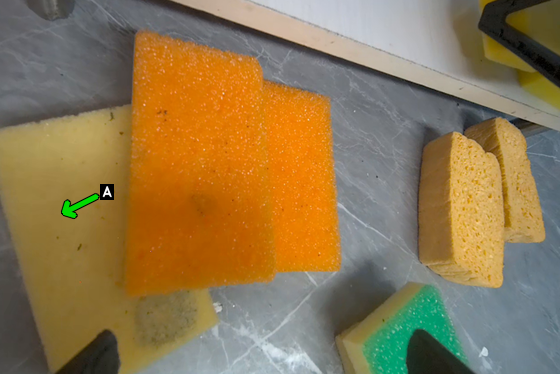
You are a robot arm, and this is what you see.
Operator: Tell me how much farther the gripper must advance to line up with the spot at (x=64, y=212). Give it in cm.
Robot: Estimated 5.3 centimeters.
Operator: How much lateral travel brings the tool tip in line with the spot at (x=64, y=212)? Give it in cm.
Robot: That's 8.7 centimeters to the left.
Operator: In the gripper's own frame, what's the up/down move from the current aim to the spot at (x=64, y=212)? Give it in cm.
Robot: Moving 1.5 centimeters up aligns it.
